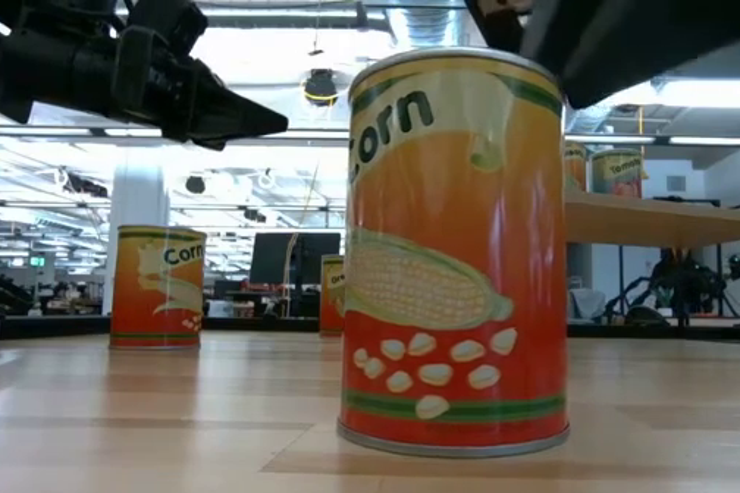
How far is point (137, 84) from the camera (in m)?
0.31
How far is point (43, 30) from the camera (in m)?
0.37
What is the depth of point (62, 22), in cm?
38.3
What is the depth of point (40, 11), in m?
0.37
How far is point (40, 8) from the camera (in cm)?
37.3
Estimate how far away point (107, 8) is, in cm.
39.4
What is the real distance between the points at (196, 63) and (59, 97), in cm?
11.3
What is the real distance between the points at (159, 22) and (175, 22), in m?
0.01
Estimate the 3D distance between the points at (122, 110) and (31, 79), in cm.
11.9
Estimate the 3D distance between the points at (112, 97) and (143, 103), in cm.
1.9
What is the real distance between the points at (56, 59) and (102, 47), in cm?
3.3
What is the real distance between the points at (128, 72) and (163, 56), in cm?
7.6
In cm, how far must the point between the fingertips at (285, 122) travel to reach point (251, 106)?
3.0
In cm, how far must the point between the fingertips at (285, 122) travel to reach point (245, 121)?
3.3
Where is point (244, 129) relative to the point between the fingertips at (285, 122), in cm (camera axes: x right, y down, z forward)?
-2.9, 1.1, -1.6
